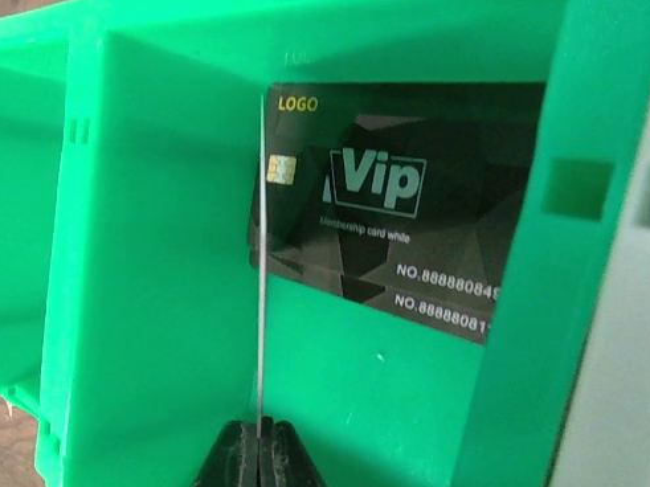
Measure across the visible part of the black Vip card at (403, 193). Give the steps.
Real span ≈ 6.1 cm
Edges: (403, 85), (403, 316)
Span in pixels = 316 − 85 = 231 px
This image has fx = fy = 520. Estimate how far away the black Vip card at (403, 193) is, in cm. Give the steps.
Depth = focal length × real span / span in pixels = 520 × 6.1 / 231 = 13.7 cm
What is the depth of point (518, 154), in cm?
11.7
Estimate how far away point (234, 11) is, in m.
0.097
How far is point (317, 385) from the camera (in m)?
0.180
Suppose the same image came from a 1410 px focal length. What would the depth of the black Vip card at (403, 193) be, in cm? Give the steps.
Depth = focal length × real span / span in pixels = 1410 × 6.1 / 231 = 37.2 cm
